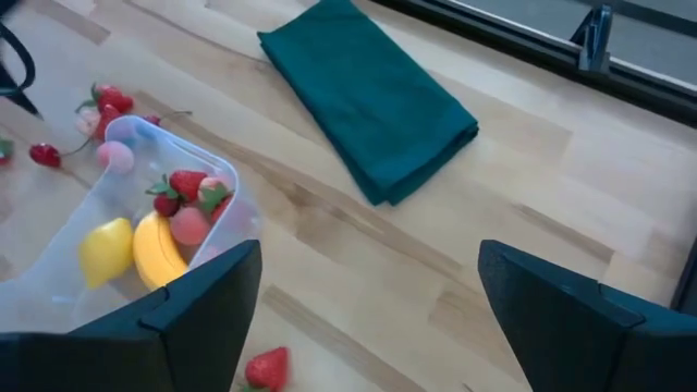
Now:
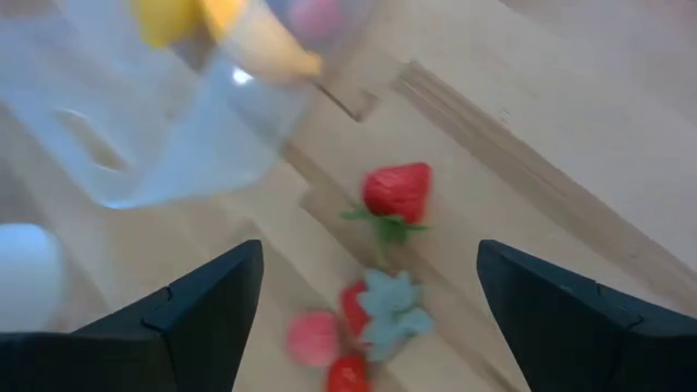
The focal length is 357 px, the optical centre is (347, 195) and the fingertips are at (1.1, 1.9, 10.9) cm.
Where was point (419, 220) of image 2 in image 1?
[282, 388]
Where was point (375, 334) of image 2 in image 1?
out of view
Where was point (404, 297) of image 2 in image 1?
out of view
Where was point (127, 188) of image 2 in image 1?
out of view
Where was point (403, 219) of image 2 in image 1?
[271, 389]
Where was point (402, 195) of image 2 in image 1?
[269, 374]
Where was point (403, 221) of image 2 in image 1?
[270, 390]
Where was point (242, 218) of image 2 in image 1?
out of view
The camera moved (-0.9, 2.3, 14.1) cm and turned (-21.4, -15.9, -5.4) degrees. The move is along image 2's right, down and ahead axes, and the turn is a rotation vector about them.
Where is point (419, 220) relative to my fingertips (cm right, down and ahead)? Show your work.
In image 1: (282, 388)
Lens distortion: small
With the camera's turn undone = (282, 388) rotated by (21.4, 15.9, 5.4) degrees = (375, 235)
Shift in x = 375 − 419 = -44 px
Pixels from centre = 375 − 347 = 28 px
Depth = (focal length × move right − pixels from centre × move ahead) / shift = (357 × (-0.9) − 28 × 14.1) / (-44) = (-321.3 − 394.8) / (-44) = -716.1 / (-44) = 16.3 cm
Right of the camera = (x − centre x) × depth / focal length = (419 − 347) × 16.3 / 357 = 3.3 cm
Down from the camera = (y − centre y) × depth / focal length = (220 − 195) × 16.3 / 357 = 1.1 cm
Offset = (right, down, depth) − fingertips = (3.3, 1.1, 16.3) − (1.1, 1.9, 10.9) = (2.2, -0.8, 5.4) cm
Between the fingers? no
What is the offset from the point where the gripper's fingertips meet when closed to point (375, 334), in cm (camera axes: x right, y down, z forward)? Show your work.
In image 1: out of view, so can't triangulate
Depth ≈ 17.2 cm
Right of the camera = (x − centre x) × depth / focal length = (375 − 347) × 17.2 / 357 = 1.3 cm
Down from the camera = (y − centre y) × depth / focal length = (334 − 195) × 17.2 / 357 = 6.7 cm
Offset = (right, down, depth) − fingertips = (1.3, 6.7, 17.2) − (1.1, 1.9, 10.9) = (0.2, 4.8, 6.3) cm
Between the fingers? no
